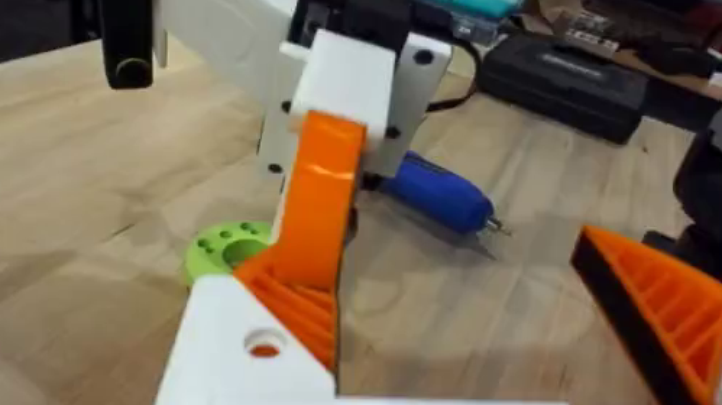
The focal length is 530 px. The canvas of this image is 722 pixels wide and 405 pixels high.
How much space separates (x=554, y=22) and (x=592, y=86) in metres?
0.642

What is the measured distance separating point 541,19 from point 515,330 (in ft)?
3.622

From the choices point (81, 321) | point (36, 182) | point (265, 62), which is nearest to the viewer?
point (265, 62)

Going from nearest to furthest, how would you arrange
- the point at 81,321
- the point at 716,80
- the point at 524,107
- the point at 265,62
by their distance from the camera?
the point at 265,62 < the point at 81,321 < the point at 524,107 < the point at 716,80

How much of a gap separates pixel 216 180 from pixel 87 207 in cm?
11.0

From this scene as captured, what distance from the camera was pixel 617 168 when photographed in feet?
2.204

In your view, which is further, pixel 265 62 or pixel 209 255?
pixel 209 255

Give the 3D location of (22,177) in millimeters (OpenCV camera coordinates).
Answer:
(-273, -21, 412)

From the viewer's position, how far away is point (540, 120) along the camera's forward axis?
29.31 inches

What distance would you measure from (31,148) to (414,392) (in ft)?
1.246

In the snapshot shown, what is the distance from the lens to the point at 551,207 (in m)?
0.557

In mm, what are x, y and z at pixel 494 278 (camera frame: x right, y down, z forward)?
(110, 63, 442)

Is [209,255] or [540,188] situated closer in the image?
[209,255]

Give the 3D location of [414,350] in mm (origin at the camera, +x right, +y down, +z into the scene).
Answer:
(36, 101, 359)

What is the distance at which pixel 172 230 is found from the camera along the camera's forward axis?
0.400 meters

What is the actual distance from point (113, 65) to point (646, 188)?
0.589 meters

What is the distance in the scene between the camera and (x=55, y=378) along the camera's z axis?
28.2cm

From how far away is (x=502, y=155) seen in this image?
0.632 metres

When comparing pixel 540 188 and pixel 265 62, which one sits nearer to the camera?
pixel 265 62

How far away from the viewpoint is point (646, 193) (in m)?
0.631

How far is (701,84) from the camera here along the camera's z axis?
126.6 cm

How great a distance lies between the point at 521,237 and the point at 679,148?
1.364ft

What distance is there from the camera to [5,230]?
0.362 m
